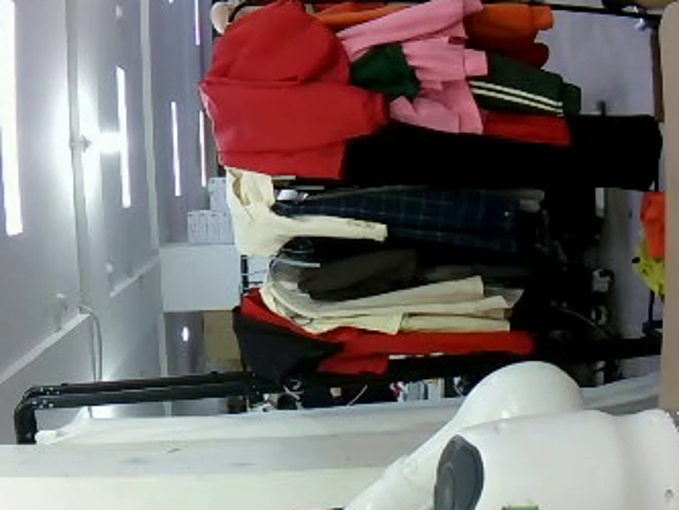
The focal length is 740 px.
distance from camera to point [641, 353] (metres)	2.25
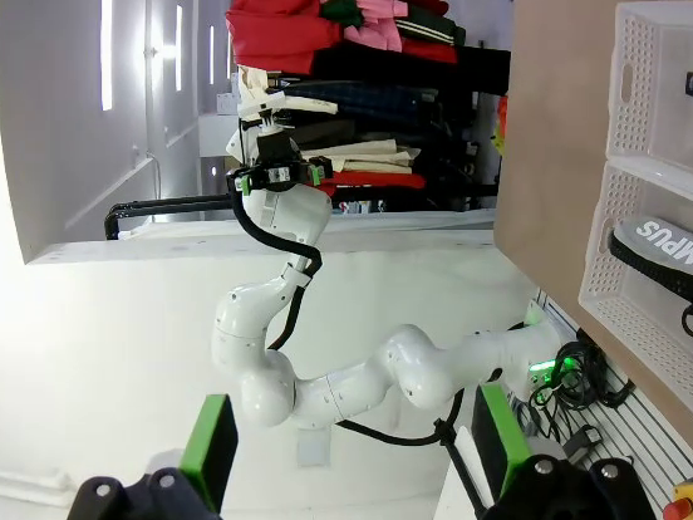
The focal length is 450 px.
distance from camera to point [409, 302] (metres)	2.09
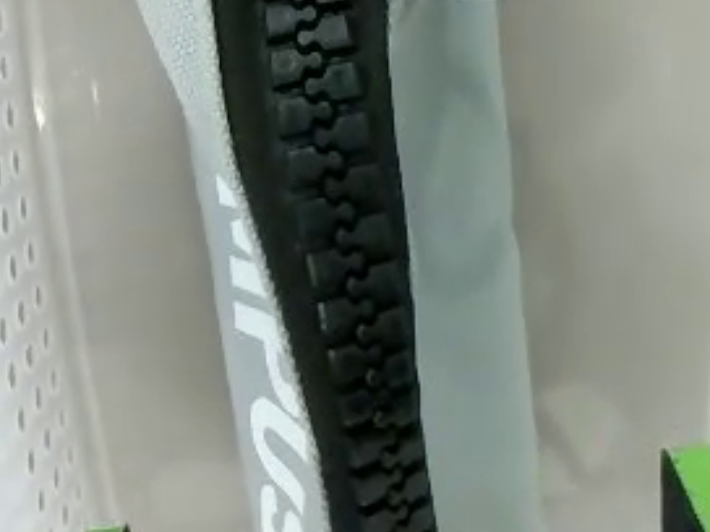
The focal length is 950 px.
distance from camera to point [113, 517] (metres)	0.27
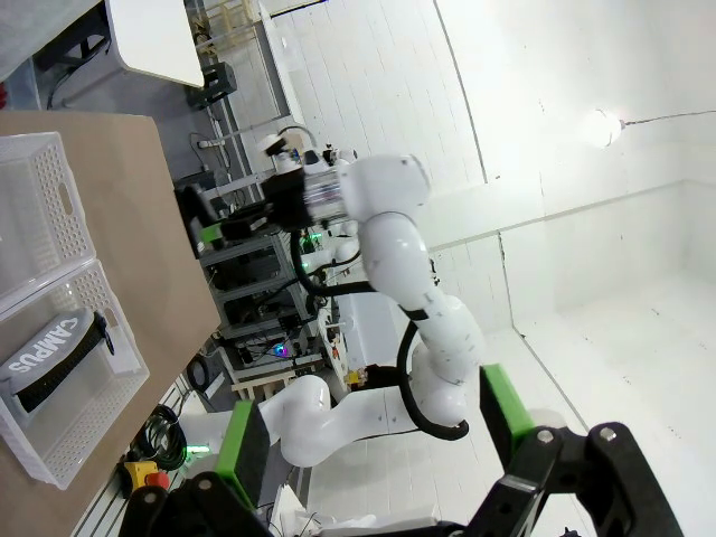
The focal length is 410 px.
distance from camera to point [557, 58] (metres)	3.65
